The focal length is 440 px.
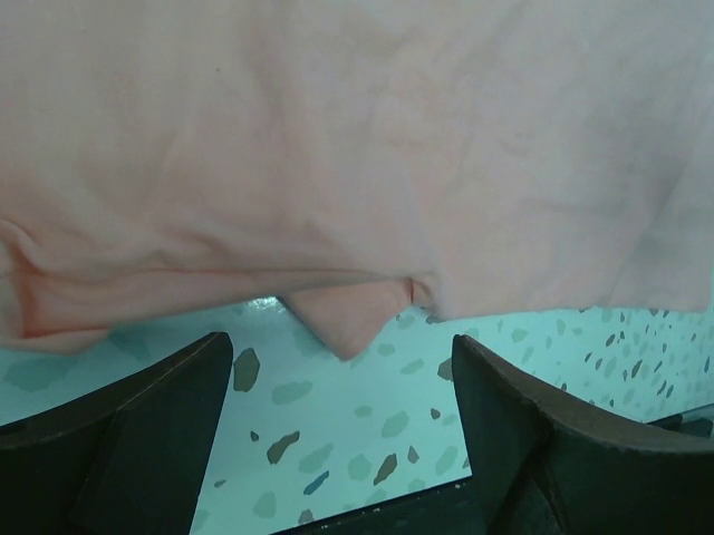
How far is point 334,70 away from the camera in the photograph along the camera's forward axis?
0.18 meters

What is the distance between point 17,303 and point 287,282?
0.09 metres

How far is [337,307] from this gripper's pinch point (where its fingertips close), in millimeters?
54

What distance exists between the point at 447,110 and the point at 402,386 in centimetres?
15.0

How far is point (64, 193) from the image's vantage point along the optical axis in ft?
0.46

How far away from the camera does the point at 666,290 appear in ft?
1.32

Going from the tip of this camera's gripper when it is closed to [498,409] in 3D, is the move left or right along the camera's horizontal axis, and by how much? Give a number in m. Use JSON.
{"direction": "right", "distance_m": 0.039}

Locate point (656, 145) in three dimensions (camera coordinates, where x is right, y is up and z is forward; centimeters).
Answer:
(23.2, 10.0, 34.1)

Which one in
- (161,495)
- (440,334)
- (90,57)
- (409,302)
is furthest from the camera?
(440,334)

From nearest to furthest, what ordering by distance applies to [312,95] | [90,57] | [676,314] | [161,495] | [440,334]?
[161,495], [90,57], [312,95], [440,334], [676,314]

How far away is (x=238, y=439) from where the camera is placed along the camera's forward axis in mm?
197

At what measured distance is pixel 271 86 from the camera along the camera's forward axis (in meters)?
0.17

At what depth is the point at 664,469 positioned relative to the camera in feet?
0.15

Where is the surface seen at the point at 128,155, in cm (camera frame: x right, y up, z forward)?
(-8.1, 4.0, 14.8)

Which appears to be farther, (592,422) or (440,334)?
(440,334)

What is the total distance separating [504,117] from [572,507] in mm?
221

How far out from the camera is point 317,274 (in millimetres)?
183

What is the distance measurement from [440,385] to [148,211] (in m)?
0.19

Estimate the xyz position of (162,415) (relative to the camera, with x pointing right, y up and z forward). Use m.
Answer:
(-0.045, -0.032, 0.096)

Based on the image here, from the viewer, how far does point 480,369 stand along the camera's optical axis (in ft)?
0.38

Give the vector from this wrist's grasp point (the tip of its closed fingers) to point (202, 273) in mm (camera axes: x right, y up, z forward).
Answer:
(-52, 23, 13)

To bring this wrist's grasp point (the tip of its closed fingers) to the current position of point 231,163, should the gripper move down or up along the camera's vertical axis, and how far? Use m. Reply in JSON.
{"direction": "up", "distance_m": 0.066}

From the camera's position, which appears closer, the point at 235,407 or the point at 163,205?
the point at 163,205

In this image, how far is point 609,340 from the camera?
14.38 inches

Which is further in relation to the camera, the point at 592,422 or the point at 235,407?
the point at 235,407

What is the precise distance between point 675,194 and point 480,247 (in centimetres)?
24.3

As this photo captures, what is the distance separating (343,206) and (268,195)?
3.5 cm
